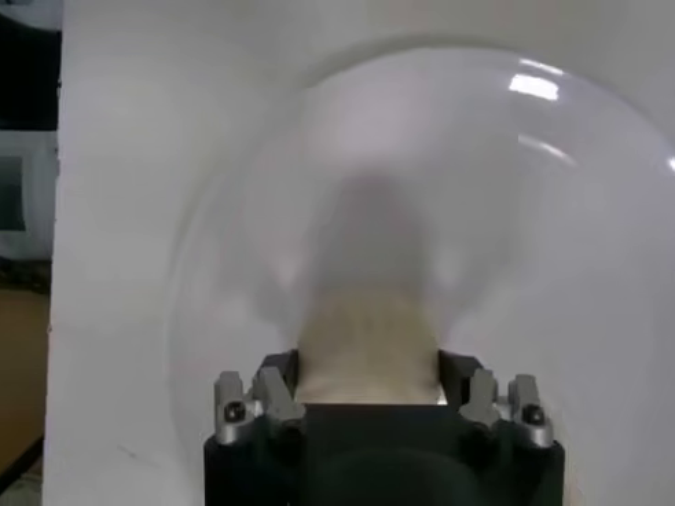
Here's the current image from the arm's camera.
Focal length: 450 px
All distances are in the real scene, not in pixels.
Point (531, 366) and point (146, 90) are 27.7 cm apart.
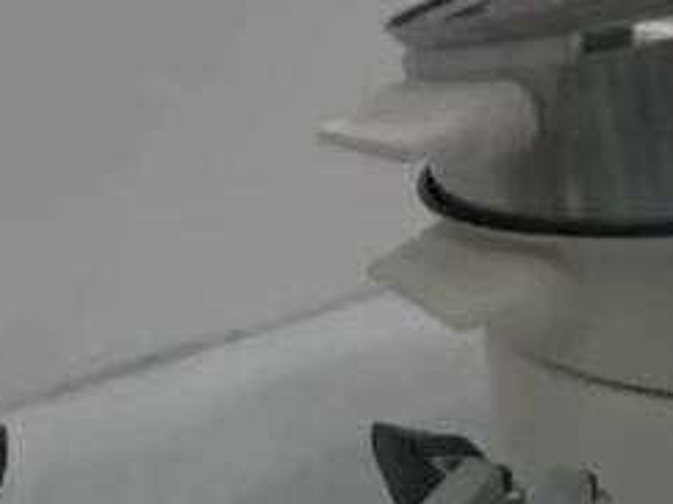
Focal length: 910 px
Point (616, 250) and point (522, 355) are 7.6 cm apart.
